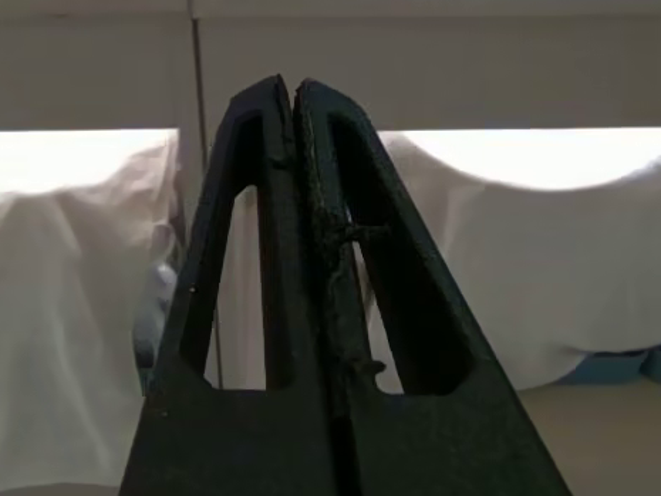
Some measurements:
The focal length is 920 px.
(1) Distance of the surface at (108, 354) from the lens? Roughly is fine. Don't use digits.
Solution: Eighty-four centimetres
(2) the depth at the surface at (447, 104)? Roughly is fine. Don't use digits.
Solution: Fifty-seven centimetres
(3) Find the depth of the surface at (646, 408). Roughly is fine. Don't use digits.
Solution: Ninety-three centimetres
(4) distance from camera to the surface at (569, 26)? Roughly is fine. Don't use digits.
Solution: Fifty-three centimetres
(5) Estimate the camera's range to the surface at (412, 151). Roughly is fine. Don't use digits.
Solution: Eighty centimetres
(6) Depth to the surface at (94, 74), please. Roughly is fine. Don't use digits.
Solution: Fifty-four centimetres
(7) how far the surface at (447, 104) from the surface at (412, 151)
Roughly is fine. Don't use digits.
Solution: Twenty-three centimetres
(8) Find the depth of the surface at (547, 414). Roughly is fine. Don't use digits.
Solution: Ninety-one centimetres
